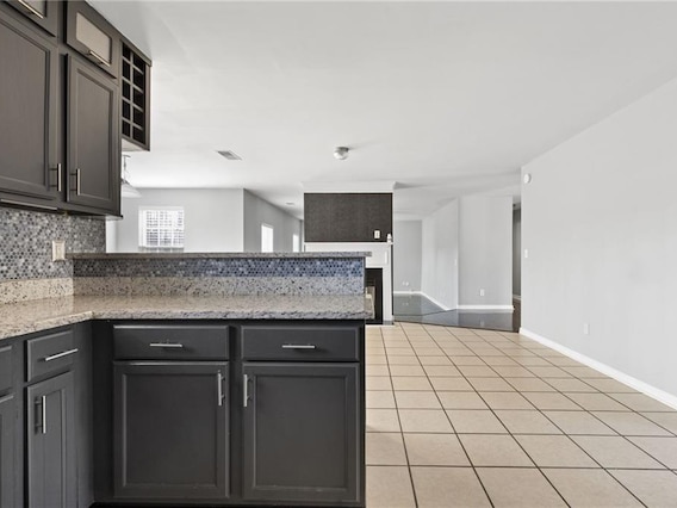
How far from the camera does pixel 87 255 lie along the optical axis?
7.76 ft

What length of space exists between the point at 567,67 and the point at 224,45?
2243 mm

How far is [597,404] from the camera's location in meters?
3.15

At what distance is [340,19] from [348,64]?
0.53 meters

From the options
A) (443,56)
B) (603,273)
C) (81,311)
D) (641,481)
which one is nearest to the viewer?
(81,311)

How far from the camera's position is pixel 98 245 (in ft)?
8.57

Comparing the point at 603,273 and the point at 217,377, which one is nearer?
the point at 217,377

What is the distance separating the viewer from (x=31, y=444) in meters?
1.48

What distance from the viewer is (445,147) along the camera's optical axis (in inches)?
191

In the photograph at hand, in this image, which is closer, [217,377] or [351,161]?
[217,377]

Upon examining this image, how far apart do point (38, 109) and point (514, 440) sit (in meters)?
2.98

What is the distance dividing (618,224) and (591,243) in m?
0.46

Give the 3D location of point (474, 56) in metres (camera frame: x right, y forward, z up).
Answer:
(0.87, 2.65, 1.25)

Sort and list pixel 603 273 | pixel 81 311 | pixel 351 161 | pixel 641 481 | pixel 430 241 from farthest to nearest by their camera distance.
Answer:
pixel 430 241, pixel 351 161, pixel 603 273, pixel 641 481, pixel 81 311

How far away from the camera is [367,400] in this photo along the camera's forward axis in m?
3.29

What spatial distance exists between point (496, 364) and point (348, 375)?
3090 millimetres

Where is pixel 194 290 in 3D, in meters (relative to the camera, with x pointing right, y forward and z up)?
(-0.80, 2.39, -0.20)

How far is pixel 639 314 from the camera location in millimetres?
3446

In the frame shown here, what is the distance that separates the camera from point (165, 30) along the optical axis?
7.85 feet

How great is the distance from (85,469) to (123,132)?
5.60 feet

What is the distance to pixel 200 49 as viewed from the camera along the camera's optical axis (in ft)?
8.58

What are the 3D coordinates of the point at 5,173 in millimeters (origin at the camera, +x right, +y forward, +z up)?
(-1224, 1596, 296)

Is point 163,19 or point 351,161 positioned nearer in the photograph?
point 163,19
